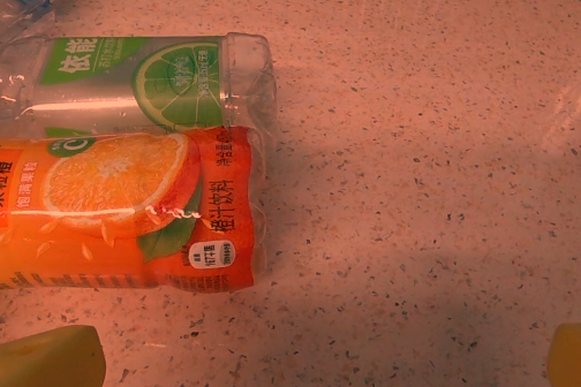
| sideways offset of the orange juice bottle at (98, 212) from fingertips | 7.1 centimeters to the left |
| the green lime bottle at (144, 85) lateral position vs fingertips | 7.3 centimeters to the left |
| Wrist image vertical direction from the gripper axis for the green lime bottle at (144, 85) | up |
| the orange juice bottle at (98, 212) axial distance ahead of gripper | 5.5 centimeters |
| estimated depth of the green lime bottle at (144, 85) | 18.5 centimeters |
